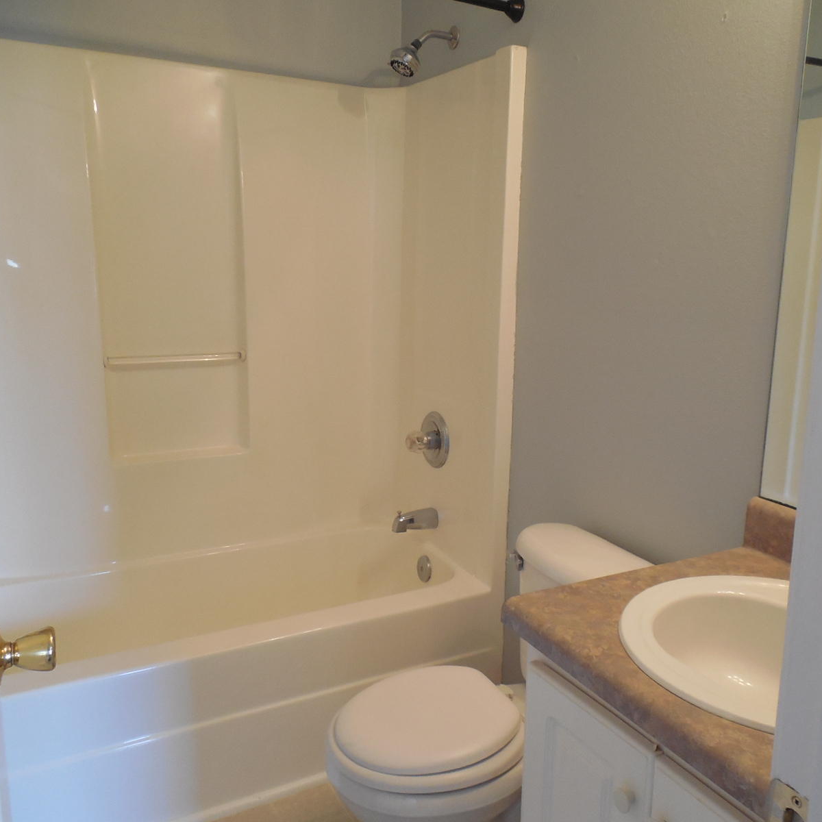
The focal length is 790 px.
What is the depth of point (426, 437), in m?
2.379
